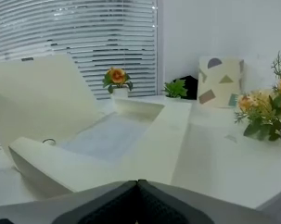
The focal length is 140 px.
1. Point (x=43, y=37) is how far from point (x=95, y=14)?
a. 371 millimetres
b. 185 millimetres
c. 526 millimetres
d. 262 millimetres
d.
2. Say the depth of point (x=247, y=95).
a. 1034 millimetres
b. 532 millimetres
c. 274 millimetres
c.
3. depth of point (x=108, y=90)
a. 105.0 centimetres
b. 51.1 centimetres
b.
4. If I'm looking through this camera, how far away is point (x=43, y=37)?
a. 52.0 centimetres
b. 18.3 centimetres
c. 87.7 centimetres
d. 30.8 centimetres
a.
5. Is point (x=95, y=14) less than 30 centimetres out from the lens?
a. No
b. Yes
a.
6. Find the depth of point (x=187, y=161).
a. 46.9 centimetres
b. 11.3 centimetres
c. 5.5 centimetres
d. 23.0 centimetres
d.
